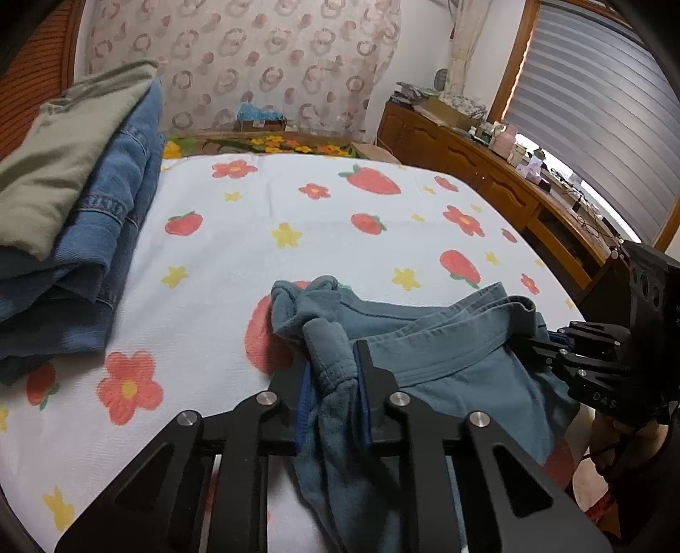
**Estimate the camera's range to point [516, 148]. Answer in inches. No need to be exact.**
That's 48 inches.

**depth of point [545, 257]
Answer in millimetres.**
1111 millimetres.

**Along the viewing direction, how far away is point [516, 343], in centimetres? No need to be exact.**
The camera is 17 centimetres from point [516, 343].

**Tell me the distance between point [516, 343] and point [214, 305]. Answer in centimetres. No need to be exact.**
Best guess: 23 centimetres.

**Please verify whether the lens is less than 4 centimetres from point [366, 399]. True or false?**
False

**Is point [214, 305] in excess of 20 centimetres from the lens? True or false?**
False

